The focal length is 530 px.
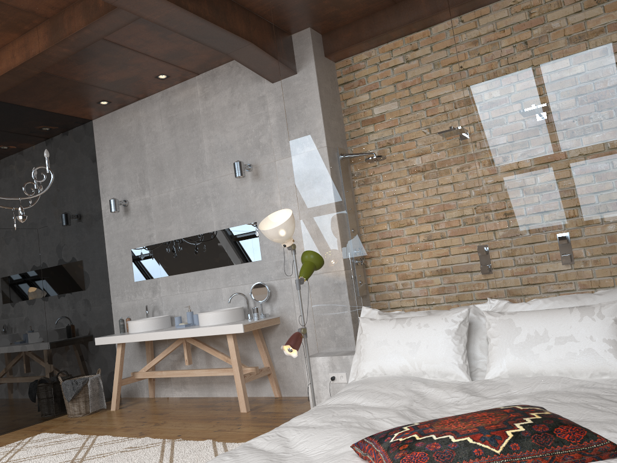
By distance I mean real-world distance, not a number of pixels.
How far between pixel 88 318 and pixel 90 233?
0.99 metres

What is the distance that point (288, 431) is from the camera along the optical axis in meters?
2.41

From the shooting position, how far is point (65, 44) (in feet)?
13.7

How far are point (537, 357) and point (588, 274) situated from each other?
775 mm

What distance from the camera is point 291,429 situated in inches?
95.3

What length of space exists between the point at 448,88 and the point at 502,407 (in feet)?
7.78

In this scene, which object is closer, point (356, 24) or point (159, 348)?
point (356, 24)

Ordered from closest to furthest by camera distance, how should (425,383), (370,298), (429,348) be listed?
(425,383), (429,348), (370,298)

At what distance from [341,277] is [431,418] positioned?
171cm

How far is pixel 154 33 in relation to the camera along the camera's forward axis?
4.66m

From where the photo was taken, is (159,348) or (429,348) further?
(159,348)

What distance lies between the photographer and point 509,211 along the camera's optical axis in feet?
11.2

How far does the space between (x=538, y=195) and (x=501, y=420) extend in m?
1.97

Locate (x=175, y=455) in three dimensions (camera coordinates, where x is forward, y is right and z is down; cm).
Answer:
(360, -90, 151)

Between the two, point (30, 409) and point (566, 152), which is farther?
point (30, 409)

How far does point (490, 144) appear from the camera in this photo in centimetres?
347

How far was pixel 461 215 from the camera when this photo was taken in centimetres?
357

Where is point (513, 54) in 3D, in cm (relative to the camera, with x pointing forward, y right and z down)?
(340, 130, -113)

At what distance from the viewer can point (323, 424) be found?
243cm

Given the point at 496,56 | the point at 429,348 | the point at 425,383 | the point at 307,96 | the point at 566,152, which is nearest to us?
the point at 425,383

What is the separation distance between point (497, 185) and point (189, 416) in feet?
10.8

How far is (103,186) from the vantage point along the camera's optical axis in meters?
6.46

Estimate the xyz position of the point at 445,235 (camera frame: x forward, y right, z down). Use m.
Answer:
(3.62, 0.93, 0.03)
